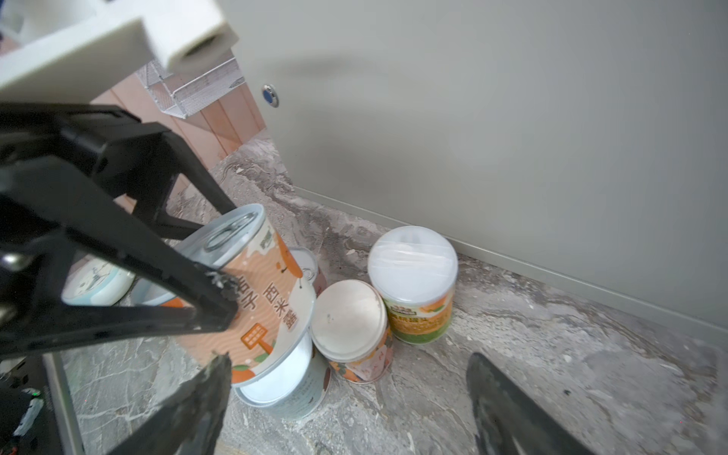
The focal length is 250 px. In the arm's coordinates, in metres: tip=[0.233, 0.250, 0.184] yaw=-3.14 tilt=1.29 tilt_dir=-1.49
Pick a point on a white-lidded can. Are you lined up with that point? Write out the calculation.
White-lidded can: pixel (289, 392)
Spot straight below the gripper: (397, 443)
Error right in the picture ≈ -0.073 m
Error up in the picture ≈ 0.025 m
Picture right, in the arm's axes = (cos(yaw), sin(yaw)) = (cos(-3.14), sin(-3.14)) = (-1.000, -0.002)
Picture up, in the arm's axes = (-sin(yaw), cos(yaw)) = (0.002, -1.000)
Move = error right · picture right + error up · picture up = -0.073 · (-1.000, -0.002) + 0.025 · (0.002, -1.000) = (0.073, -0.025) m
Target = tip + move = (0.233, 0.250) + (0.073, -0.025) = (0.306, 0.225) m
Distance to move = √(0.073² + (-0.025)²) = 0.077 m
Lined up (within 0.02 m)? 0.077 ≥ 0.02, so no
